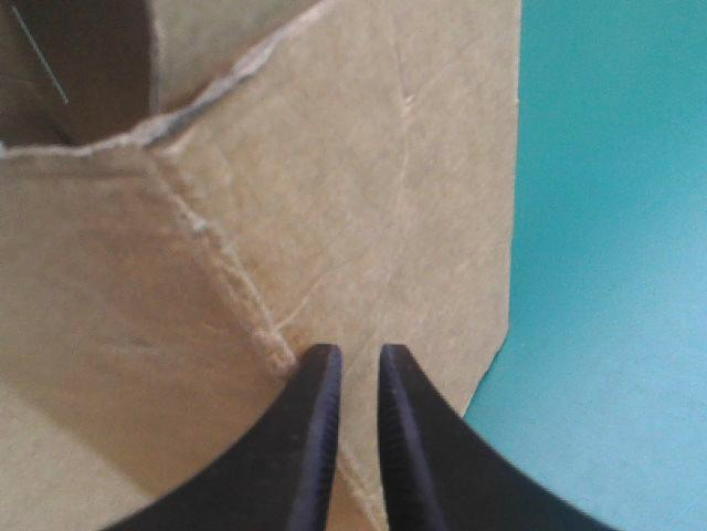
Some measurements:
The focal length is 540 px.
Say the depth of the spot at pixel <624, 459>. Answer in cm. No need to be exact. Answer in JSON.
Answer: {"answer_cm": 20}
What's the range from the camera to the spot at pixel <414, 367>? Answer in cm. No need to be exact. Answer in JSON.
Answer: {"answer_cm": 11}
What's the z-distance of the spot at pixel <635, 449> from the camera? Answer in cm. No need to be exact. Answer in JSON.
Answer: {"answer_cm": 21}
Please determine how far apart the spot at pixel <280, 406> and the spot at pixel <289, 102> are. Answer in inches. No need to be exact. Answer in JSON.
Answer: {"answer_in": 2}
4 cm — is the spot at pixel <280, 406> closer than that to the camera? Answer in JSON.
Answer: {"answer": false}
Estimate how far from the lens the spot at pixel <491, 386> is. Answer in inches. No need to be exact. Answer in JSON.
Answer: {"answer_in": 9}
